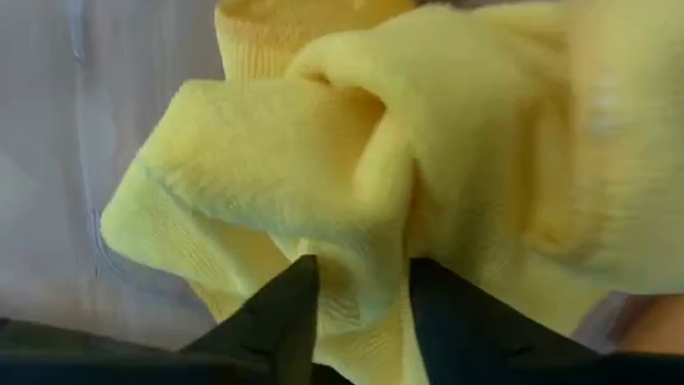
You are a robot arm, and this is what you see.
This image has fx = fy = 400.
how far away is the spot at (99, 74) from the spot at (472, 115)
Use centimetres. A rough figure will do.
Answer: 14 centimetres.
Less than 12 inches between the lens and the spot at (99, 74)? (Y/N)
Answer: Y.
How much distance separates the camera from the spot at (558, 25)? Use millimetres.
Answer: 94 millimetres.
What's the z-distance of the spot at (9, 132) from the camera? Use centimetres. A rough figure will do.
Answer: 16 centimetres.
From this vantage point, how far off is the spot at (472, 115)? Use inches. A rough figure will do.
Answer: 3 inches.
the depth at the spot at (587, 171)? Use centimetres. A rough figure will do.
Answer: 9 centimetres.
